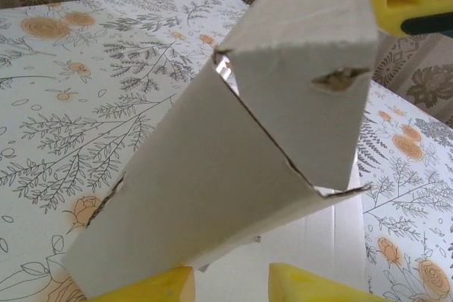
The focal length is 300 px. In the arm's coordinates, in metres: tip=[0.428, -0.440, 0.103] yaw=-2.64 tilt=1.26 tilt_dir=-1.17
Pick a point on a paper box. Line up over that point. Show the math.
Paper box: at (226, 170)
Spot straight below the gripper: (232, 279)
Error right in the image ≈ -0.014 m
Error up in the image ≈ 0.005 m
Image right, in the arm's axes = (cos(yaw), sin(yaw)) = (cos(-2.64), sin(-2.64)) = (-0.877, -0.481)
Image up, in the arm's axes = (-sin(yaw), cos(yaw)) = (0.481, -0.877)
Move = error right · image right + error up · image up = -0.014 · (-0.877, -0.481) + 0.005 · (0.481, -0.877) = (0.015, 0.002) m
New position = tip + move = (0.428, -0.440) + (0.015, 0.002) = (0.443, -0.438) m
Length of the move = √(0.015² + 0.002²) = 0.015 m
Lined up already (within 0.02 m)? 0.015 < 0.02, so yes
